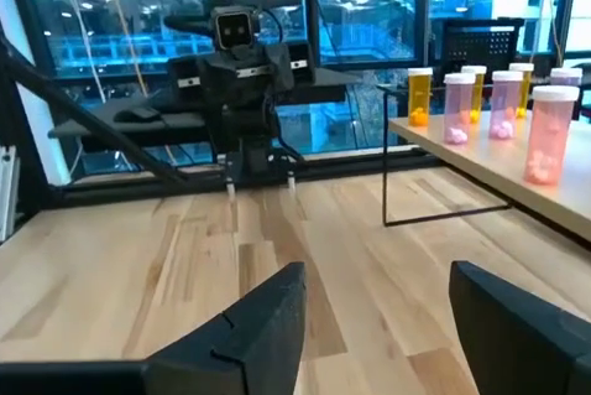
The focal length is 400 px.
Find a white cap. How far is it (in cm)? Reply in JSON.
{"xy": [545, 92], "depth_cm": 25.5}
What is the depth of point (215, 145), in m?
0.700
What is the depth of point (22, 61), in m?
0.586
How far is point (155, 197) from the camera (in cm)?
69.3
